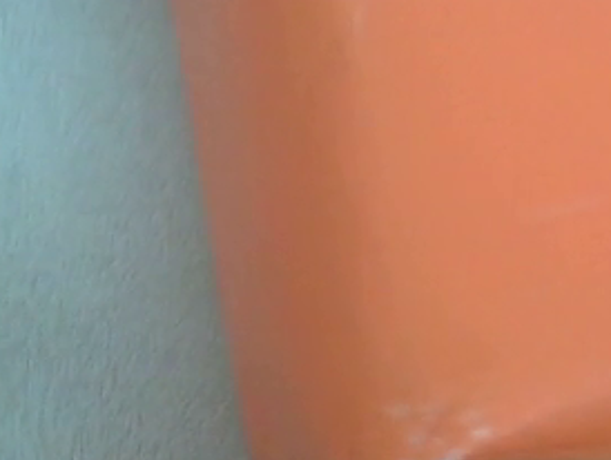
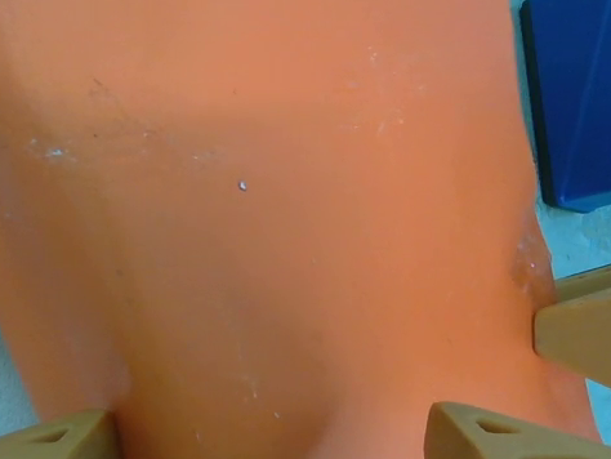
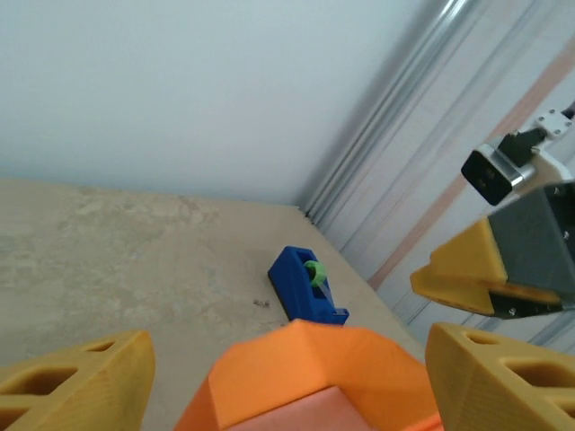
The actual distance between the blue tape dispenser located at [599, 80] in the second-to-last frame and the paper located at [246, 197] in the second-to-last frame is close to 32.0cm.
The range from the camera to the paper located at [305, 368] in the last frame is 23.7cm.
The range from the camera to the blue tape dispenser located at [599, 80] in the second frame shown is 33.6cm.
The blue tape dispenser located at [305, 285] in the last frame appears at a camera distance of 52.8cm.
